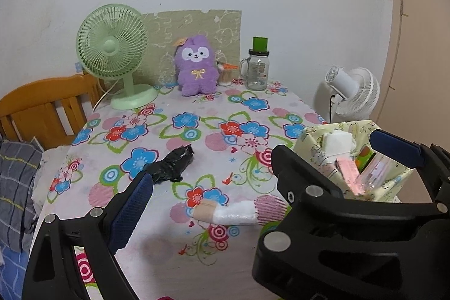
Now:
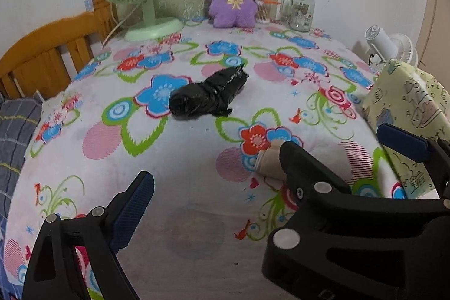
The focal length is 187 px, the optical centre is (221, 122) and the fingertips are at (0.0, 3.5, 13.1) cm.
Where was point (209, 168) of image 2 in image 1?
[165, 214]
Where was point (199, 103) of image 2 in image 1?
[159, 176]
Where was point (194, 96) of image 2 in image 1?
[155, 173]
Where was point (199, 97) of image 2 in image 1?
[158, 173]
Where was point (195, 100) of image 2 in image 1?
[156, 175]
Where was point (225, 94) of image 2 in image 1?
[177, 168]
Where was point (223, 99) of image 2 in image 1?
[176, 171]
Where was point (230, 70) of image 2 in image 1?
[181, 149]
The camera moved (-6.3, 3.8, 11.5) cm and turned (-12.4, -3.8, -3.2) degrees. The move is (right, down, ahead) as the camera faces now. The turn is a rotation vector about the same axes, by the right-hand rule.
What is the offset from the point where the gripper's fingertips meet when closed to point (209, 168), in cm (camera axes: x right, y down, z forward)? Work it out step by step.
Match in image 1: (165, 214)
Lens distortion: too large to triangulate
Depth by eye ≈ 16.8 cm
Right of the camera ≈ -1.2 cm
Down from the camera ≈ 4.3 cm
Offset = (right, down, depth) - fingertips = (-1.2, 4.3, 16.8) - (0.0, 3.5, 13.1) = (-1.2, 0.8, 3.7) cm
Would the fingertips close on that exact spot? no
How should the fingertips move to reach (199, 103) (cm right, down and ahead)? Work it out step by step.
Match in image 1: (159, 176)
Lens distortion: too large to triangulate
Depth by eye ≈ 18.4 cm
Right of the camera = (x - centre x) * depth / focal length = (199 - 221) * 18.4 / 187 = -2.2 cm
Down from the camera = (y - centre y) * depth / focal length = (103 - 122) * 18.4 / 187 = -1.9 cm
Offset = (right, down, depth) - fingertips = (-2.2, -1.9, 18.4) - (0.0, 3.5, 13.1) = (-2.2, -5.4, 5.3) cm
Would the fingertips close on that exact spot? no
